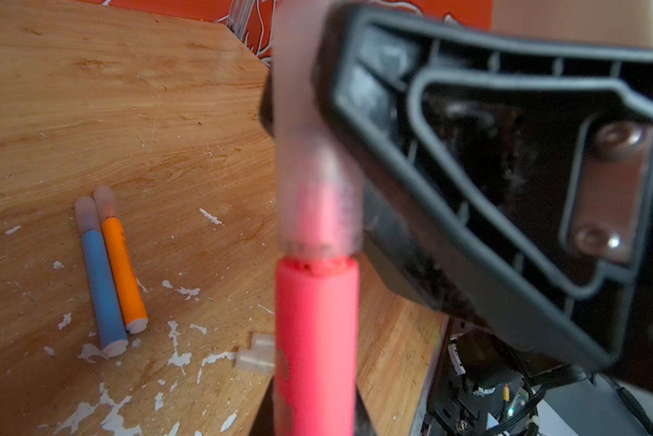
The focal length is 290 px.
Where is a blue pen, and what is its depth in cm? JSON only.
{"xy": [101, 281], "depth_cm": 22.8}
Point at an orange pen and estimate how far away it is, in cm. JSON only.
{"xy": [130, 300], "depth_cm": 22.9}
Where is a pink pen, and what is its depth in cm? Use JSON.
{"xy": [314, 332], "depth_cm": 4.8}
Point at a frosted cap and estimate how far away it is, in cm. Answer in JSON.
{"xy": [84, 205], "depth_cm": 25.9}
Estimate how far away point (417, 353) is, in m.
0.362
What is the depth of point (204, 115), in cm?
44.0
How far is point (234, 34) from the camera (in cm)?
74.9
